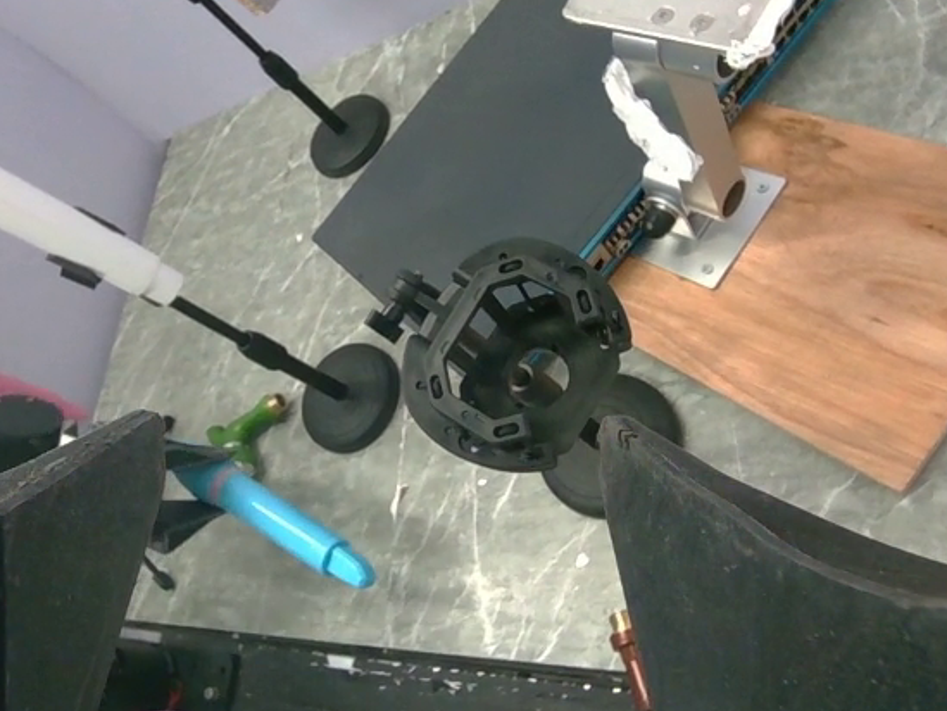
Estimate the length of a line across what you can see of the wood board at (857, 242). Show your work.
Physical size ~ 22.1 cm
Opposite edges: (743, 407), (927, 143)
Size in pixels = sqrt((927 - 743)**2 + (407 - 143)**2) = 322 px
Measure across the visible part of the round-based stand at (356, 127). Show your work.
Physical size ~ 10.7 cm
Opposite edges: (321, 171), (379, 100)
Size in pixels = sqrt((379 - 321)**2 + (171 - 100)**2) = 92 px
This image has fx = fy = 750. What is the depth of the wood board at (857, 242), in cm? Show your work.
Depth = focal length * physical size / size in pixels = 750 * 22.1 / 322 = 51.5 cm
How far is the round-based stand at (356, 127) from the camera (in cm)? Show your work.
Depth = focal length * physical size / size in pixels = 750 * 10.7 / 92 = 87.2 cm
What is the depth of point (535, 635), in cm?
54.4
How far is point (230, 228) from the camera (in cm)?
97.2
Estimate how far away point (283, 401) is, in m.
0.776
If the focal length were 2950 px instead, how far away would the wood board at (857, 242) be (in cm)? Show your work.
Depth = focal length * physical size / size in pixels = 2950 * 22.1 / 322 = 202.5 cm
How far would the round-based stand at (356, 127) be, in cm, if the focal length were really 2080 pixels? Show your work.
Depth = focal length * physical size / size in pixels = 2080 * 10.7 / 92 = 241.9 cm
